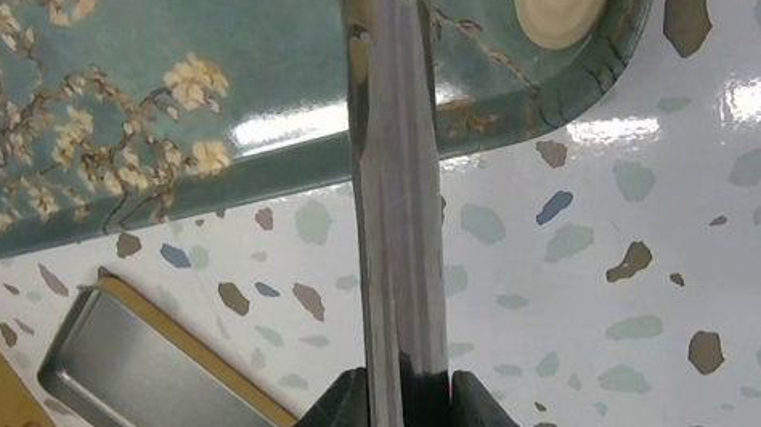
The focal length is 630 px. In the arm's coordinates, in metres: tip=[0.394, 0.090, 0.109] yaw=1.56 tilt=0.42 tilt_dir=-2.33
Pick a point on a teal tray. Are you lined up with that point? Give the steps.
Teal tray: at (111, 73)
Spot straight below the gripper: (497, 214)
Offset right in the image ≈ -0.146 m
Offset up in the image ≈ 0.040 m
Image right, in the arm's axes = (cos(yaw), sin(yaw)) = (cos(1.56), sin(1.56)) = (0.011, 1.000)
Image up, in the arm's axes = (-sin(yaw), cos(yaw)) = (-1.000, 0.011)
Move = offset right * image right + offset up * image up = -0.146 * (0.011, 1.000) + 0.040 * (-1.000, 0.011) = (-0.042, -0.146) m
New position = tip + move = (0.394, 0.090) + (-0.042, -0.146) = (0.352, -0.056) m
Length of the move = sqrt((-0.042)^2 + (-0.146)^2) = 0.152 m
Lined up (within 0.02 m)? 0.152 >= 0.02, so no
